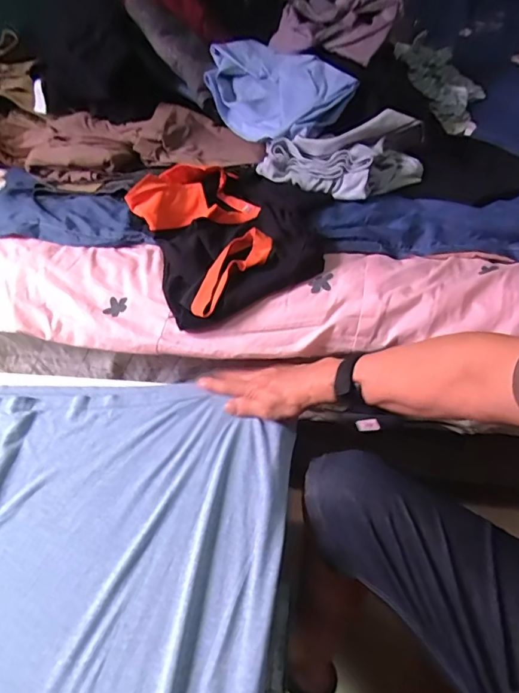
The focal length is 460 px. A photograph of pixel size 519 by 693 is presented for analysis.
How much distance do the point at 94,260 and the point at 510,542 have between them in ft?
2.10

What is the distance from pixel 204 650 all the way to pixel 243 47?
981 millimetres

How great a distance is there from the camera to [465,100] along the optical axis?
0.94 meters

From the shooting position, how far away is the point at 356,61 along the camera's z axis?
843mm

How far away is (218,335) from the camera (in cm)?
61.0

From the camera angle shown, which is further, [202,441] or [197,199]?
[197,199]

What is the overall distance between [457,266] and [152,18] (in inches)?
28.86

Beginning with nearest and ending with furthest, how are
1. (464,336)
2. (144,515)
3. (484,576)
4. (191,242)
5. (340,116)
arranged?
(464,336)
(484,576)
(144,515)
(191,242)
(340,116)

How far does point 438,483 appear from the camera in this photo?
82.2 cm

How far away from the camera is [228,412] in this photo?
23.48 inches

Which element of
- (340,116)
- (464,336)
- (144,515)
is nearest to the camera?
(464,336)

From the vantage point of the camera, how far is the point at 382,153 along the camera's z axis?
750 mm

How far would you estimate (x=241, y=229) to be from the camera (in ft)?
2.21

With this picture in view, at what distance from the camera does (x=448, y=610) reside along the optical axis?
1.478ft

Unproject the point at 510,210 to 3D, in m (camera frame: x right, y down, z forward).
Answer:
(0.353, -0.191, 0.648)

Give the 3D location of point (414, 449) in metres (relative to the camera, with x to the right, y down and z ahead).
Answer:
(0.269, 0.179, 0.803)

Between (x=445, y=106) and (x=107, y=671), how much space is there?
3.475ft

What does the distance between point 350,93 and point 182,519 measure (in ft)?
2.42

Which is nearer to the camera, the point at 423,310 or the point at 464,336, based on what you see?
the point at 464,336

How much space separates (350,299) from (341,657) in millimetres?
633

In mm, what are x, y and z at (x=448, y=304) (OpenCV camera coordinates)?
(233, -52, 567)

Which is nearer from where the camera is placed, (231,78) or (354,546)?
(354,546)

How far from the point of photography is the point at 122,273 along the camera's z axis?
25.97 inches
